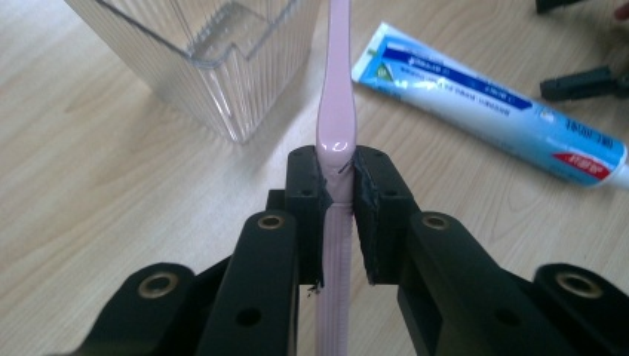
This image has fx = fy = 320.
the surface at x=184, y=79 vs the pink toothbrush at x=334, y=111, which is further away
surface at x=184, y=79

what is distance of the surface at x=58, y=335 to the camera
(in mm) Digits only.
189

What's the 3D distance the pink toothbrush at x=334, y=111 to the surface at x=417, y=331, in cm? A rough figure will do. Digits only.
6

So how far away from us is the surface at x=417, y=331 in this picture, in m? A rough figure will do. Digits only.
0.07

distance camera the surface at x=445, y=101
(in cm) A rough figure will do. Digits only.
23

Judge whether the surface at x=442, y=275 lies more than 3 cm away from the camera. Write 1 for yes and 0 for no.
1

